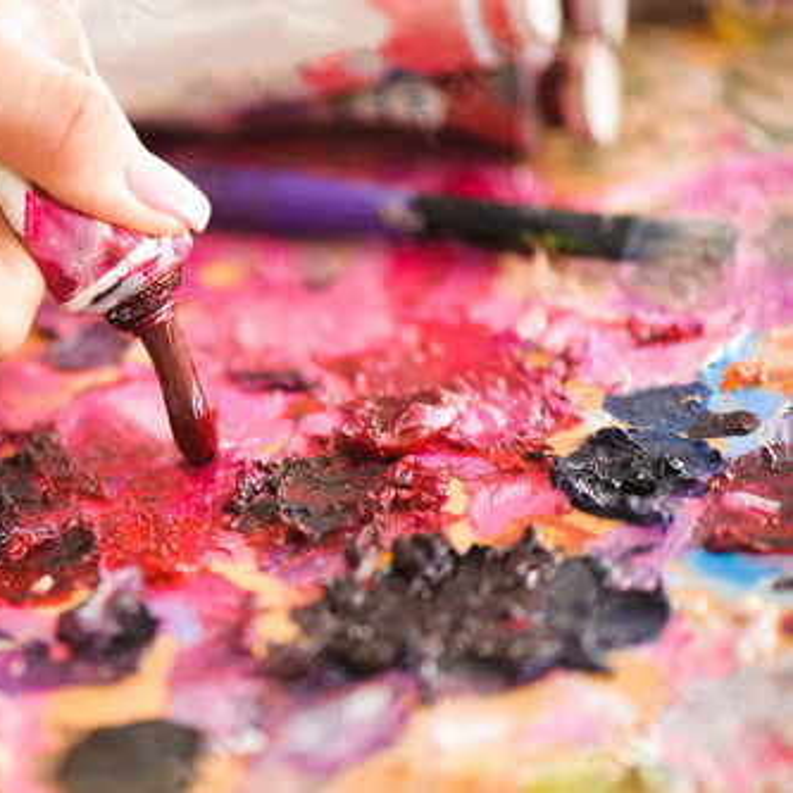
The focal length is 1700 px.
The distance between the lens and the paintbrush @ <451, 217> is three hundred thirty-four millimetres.
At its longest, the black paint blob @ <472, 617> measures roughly fifty-four millimetres.
